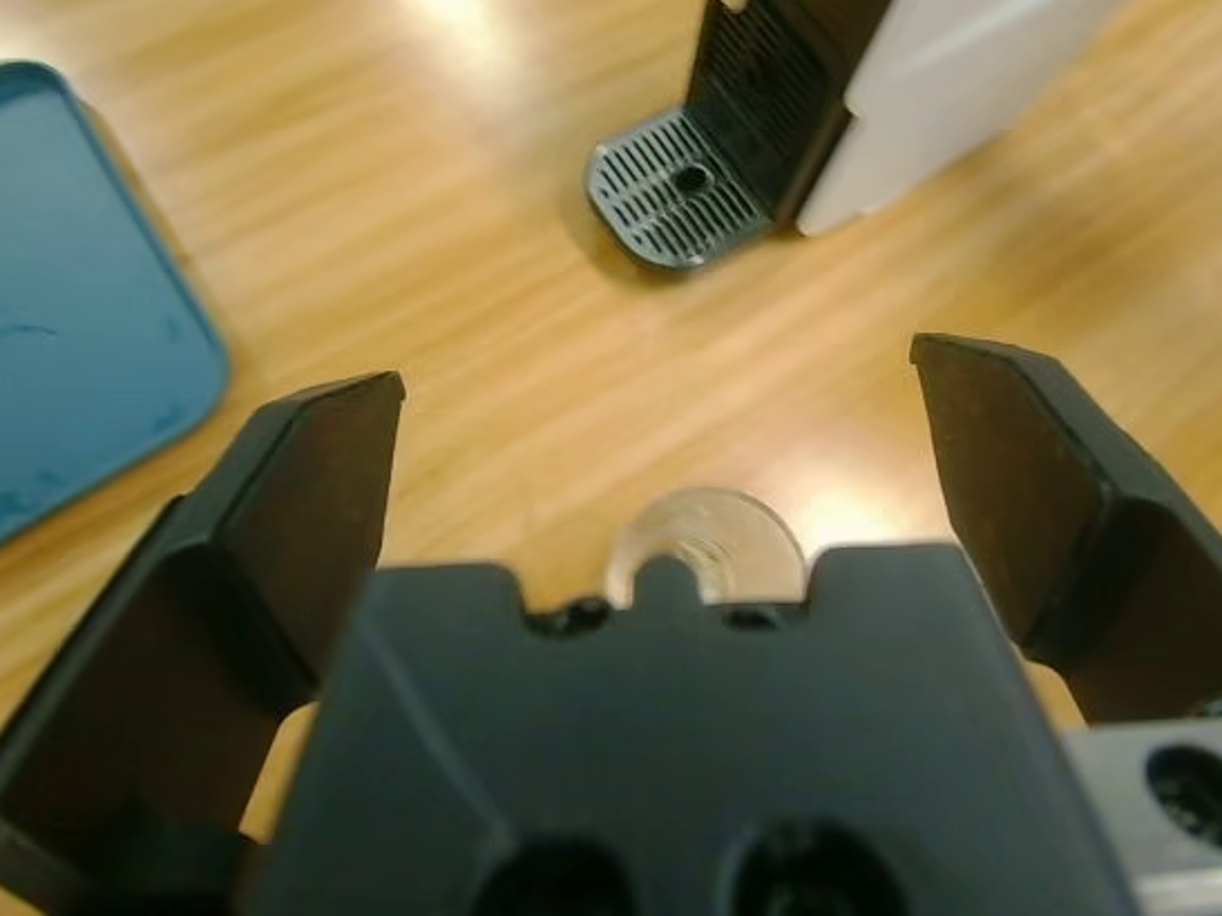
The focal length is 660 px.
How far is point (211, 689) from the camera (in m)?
0.075
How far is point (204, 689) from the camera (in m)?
0.074
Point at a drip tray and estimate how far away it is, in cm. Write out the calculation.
Pixel: (664, 191)
Endpoints: (620, 134), (716, 257)
Apparent size = sqrt((716 - 620)^2 + (257 - 134)^2) = 156 px
True size: about 8.3 cm
Depth = focal length * true size / apparent size = 660 * 8.3 / 156 = 35.1 cm
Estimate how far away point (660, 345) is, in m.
0.343
